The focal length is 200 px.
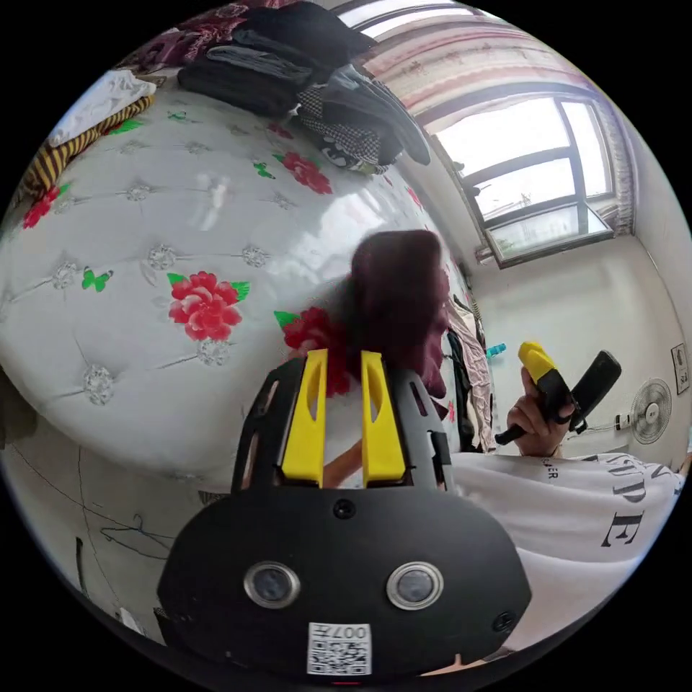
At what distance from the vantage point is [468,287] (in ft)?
6.954

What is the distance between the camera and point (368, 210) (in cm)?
54.3

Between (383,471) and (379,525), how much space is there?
0.021m

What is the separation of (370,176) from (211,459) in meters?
1.034

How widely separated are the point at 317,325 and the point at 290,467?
0.247 metres

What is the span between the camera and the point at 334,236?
378 millimetres

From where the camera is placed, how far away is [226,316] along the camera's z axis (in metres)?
0.199

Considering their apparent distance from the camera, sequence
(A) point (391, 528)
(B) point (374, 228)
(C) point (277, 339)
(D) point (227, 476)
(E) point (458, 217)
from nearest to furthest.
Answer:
(A) point (391, 528) → (D) point (227, 476) → (C) point (277, 339) → (B) point (374, 228) → (E) point (458, 217)

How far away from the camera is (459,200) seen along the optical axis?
1.463m

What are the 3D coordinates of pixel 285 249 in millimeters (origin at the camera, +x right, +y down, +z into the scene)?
(-99, -157, 278)

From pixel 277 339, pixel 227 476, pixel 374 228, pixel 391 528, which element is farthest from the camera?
pixel 374 228

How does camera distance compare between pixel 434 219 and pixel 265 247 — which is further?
pixel 434 219

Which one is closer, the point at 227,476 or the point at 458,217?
the point at 227,476

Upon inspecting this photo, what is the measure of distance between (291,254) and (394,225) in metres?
0.578

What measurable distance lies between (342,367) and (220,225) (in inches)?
10.51

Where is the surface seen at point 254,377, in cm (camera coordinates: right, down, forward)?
(-10.6, 2.8, 20.9)

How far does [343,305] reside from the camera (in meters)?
0.345

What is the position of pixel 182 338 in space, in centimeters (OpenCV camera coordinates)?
(-16.4, -1.3, 15.8)

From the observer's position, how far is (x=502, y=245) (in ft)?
5.641

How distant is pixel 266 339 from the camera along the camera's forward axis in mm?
230

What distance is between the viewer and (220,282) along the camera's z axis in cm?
19.8

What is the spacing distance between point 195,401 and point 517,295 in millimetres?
2700
